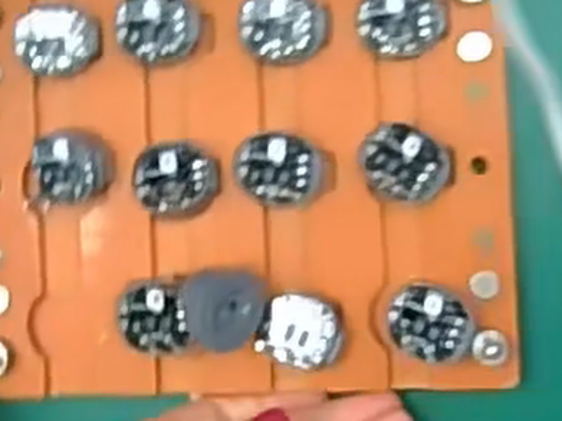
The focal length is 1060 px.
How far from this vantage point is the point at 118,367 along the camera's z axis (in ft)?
1.230

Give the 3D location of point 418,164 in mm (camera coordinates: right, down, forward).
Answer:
(46, -15, 358)

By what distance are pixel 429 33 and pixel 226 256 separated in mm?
103

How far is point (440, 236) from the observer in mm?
365

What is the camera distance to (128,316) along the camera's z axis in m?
0.364

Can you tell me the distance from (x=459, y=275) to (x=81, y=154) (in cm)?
13.5

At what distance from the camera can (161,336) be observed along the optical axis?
1.201 ft

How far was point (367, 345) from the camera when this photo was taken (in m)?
0.368

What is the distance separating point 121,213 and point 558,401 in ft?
0.537

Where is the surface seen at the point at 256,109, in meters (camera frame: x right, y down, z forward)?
(-0.009, -0.035, 0.370)

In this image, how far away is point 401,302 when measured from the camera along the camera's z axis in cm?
35.7

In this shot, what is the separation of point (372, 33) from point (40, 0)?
0.386 feet

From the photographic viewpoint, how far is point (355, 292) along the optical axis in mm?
368

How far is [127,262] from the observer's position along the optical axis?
1.228 feet

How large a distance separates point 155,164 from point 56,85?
0.046m

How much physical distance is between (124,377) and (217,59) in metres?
0.116

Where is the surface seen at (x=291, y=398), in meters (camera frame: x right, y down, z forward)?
(0.003, 0.065, 0.370)

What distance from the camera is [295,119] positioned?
36.8 cm
